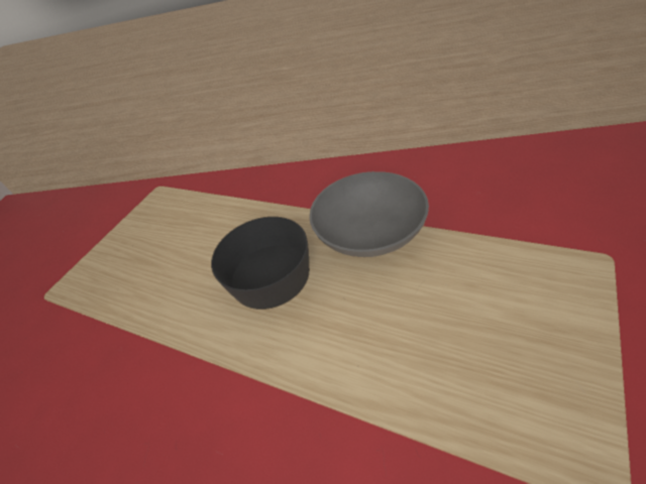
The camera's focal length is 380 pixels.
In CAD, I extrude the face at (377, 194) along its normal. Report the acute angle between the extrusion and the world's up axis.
about 42°
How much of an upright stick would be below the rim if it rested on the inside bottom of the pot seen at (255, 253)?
about 4 cm
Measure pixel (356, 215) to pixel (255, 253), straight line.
about 14 cm
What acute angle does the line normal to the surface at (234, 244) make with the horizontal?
about 9°
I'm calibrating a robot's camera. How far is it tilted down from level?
about 45°
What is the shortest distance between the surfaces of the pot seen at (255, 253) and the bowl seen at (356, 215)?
about 1 cm
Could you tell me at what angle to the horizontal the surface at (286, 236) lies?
about 80°
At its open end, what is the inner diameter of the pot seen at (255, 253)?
about 11 cm
